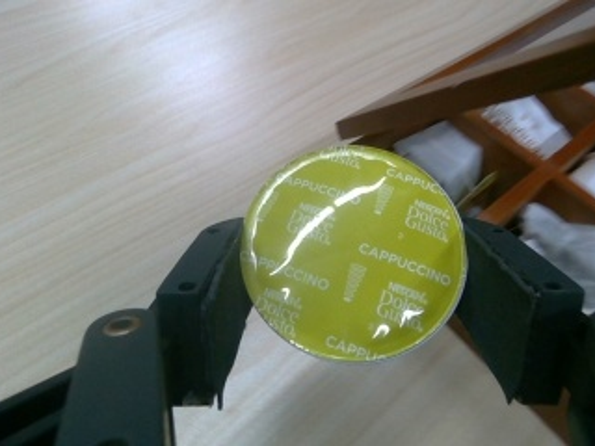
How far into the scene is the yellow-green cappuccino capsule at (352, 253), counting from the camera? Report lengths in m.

0.080 meters

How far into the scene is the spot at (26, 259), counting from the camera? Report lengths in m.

0.202 meters

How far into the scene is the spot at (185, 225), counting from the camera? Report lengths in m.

0.216 meters

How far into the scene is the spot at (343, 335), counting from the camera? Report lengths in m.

0.076 meters

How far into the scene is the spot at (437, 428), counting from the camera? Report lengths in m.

0.166 meters

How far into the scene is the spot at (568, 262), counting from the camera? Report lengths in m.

0.155 meters

